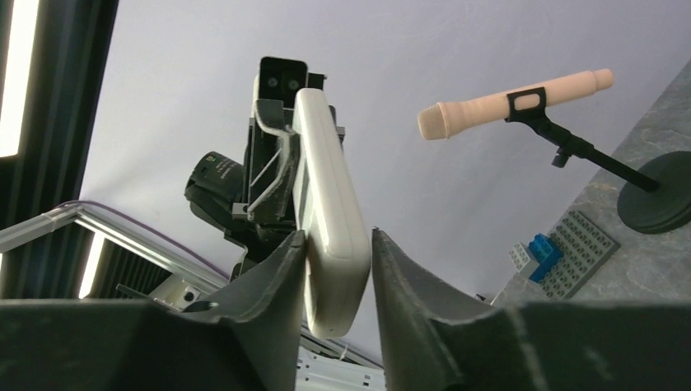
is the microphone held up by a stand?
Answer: yes, it's on a black stand.
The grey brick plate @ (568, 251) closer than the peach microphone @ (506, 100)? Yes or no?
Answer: no
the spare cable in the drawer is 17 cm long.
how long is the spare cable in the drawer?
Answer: 17 cm
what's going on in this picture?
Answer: a tilted view past dark gripper fingers shows a robot arm with a white and black body, a peach microphone on a black stand, and a grey studded plate with blue and white bricks.
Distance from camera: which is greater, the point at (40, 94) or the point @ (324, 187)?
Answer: the point at (40, 94)
